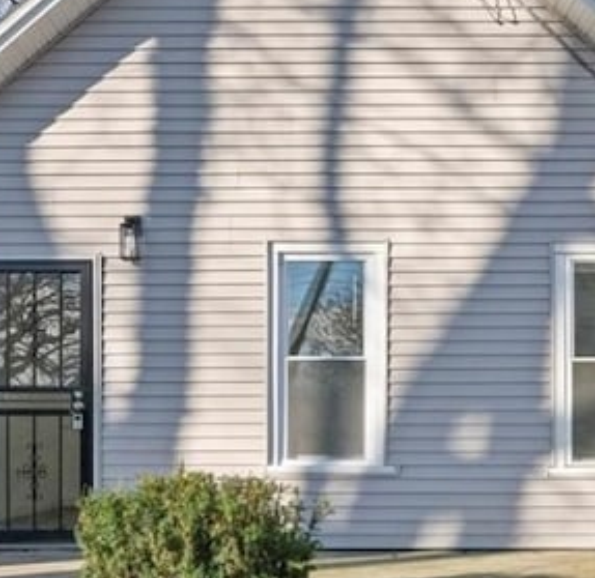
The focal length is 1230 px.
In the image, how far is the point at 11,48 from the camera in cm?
853

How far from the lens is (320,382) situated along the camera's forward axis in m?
8.83

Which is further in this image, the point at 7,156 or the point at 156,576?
the point at 7,156

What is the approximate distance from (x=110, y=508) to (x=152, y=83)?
390 centimetres

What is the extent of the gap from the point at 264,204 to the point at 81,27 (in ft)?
6.02

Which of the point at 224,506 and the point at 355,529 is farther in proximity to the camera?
the point at 355,529

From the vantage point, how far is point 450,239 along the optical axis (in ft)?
28.9

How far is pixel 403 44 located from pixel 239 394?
110 inches

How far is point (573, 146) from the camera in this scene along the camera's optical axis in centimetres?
880

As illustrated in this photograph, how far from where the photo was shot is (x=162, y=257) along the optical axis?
28.9ft

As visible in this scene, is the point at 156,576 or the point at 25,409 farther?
the point at 25,409

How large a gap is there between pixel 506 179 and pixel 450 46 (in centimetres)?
104

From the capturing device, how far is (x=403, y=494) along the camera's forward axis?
8739 mm

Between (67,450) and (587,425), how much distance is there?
3.74 metres

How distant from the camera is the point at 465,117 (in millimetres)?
8841

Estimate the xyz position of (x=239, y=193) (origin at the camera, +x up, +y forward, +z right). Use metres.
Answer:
(0.69, 8.83, -0.42)

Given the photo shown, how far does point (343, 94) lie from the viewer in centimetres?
886

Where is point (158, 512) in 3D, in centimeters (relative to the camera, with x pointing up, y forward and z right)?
(-106, 582, -66)

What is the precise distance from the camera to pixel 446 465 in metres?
8.73

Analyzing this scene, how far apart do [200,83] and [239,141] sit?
20.0 inches

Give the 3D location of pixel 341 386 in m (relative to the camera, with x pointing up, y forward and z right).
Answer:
(-0.70, 8.82, 0.31)
